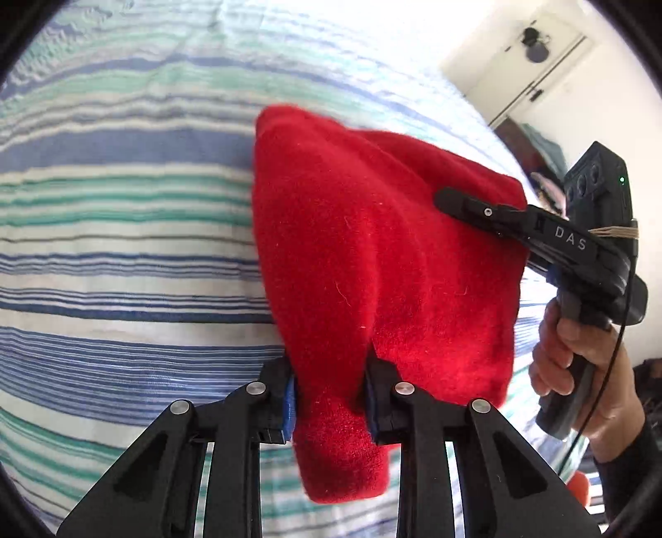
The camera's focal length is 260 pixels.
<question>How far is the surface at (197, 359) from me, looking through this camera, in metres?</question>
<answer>approx. 0.128 m</answer>
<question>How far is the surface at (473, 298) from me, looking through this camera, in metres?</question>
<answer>approx. 0.166 m</answer>
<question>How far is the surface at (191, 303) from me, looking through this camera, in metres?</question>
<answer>approx. 0.139 m</answer>
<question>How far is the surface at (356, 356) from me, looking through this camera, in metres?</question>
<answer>approx. 0.101 m</answer>
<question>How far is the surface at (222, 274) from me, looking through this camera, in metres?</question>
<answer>approx. 0.154 m</answer>
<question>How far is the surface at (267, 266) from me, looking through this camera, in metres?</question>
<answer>approx. 0.113 m</answer>
